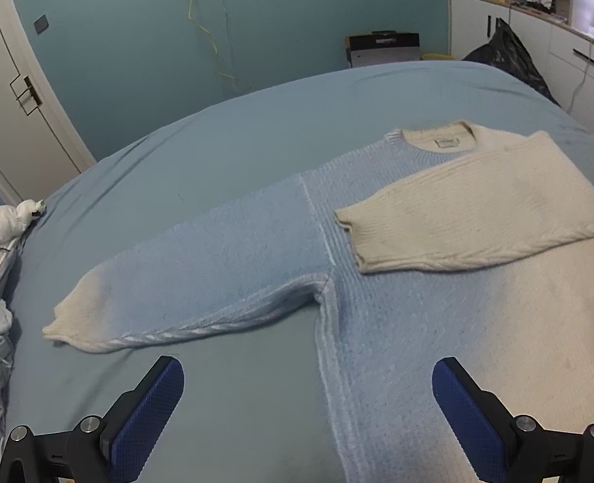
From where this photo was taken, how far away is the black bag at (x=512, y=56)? It's 91.7cm away.
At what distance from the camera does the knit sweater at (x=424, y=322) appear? 30.1cm or so.
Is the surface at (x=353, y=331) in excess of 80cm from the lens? No.
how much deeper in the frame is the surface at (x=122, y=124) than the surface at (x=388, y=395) I'd say 127.8cm.
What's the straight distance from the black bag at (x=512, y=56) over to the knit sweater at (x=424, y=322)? Best guess: 142.5cm.
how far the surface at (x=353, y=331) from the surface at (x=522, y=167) It comes to 43.4cm.
